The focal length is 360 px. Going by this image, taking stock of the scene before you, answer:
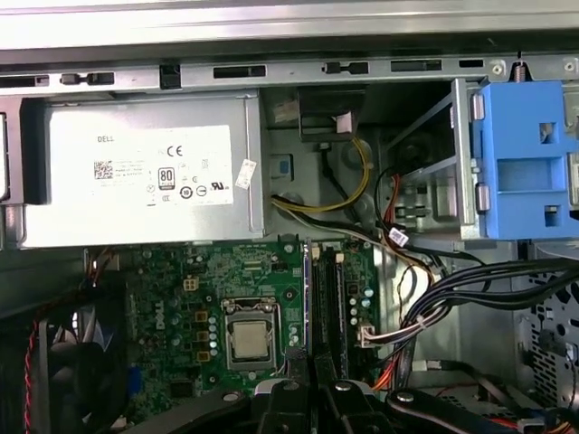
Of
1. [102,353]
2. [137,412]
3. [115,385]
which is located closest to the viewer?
[102,353]

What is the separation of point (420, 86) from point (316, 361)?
0.511 feet

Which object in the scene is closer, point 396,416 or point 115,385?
point 396,416

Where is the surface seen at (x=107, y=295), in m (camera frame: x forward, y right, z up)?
(0.263, -0.133, -0.055)

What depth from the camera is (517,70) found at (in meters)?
0.19

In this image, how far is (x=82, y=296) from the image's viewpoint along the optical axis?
0.24 metres

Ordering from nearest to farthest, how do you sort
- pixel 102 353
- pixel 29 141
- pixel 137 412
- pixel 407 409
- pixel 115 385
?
pixel 407 409 → pixel 29 141 → pixel 102 353 → pixel 115 385 → pixel 137 412

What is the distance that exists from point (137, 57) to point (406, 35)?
0.14 m

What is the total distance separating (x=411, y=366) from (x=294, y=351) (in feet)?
0.55

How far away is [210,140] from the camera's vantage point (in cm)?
19.3

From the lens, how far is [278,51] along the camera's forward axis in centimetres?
17.9

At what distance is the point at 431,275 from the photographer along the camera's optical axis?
12.71 inches

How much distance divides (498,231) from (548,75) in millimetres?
86

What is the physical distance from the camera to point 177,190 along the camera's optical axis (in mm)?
193

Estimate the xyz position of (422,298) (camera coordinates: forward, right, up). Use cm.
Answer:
(27.6, 10.3, -6.0)

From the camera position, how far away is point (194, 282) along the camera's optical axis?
325mm

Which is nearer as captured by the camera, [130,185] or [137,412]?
[130,185]

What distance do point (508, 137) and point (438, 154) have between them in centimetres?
5.3

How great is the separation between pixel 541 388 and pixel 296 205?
11.20 inches

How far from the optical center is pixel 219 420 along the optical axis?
0.315ft

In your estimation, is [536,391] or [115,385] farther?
[536,391]

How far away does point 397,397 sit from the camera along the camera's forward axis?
10.1 cm

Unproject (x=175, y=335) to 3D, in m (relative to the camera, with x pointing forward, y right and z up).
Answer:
(0.330, -0.104, -0.106)
